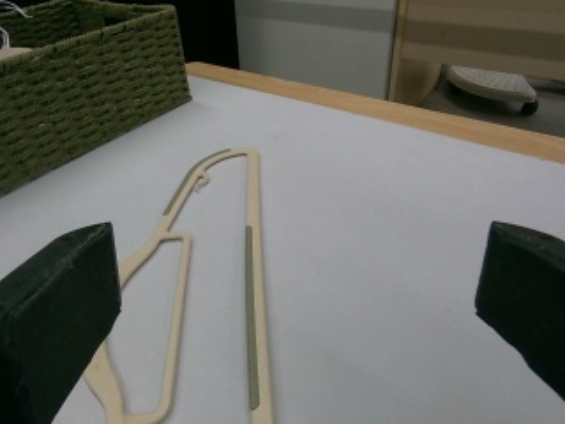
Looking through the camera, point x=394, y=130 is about 0.435 metres away.
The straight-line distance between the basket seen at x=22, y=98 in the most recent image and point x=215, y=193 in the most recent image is 0.216 metres.
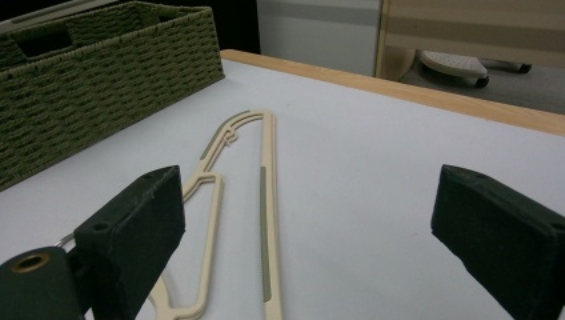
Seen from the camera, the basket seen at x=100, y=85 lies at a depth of 0.385 metres.
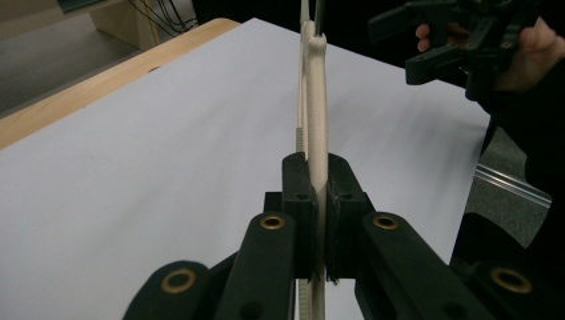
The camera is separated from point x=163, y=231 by 0.293 metres.
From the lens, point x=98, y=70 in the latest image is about 1.525 metres away.
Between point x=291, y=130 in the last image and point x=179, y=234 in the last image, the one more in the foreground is point x=179, y=234 in the last image.
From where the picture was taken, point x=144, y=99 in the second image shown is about 0.438 metres away.
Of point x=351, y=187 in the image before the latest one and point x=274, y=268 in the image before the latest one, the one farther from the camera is point x=351, y=187 in the image before the latest one.
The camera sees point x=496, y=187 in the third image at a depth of 1.233 metres.
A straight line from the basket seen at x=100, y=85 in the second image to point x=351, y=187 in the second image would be 0.350 metres long.
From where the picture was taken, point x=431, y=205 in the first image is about 0.330 metres away.
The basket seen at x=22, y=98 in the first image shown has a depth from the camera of 0.362 metres.
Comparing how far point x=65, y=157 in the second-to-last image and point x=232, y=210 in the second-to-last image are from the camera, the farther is point x=65, y=157 in the second-to-last image.
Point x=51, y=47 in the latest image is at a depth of 1.655 metres.
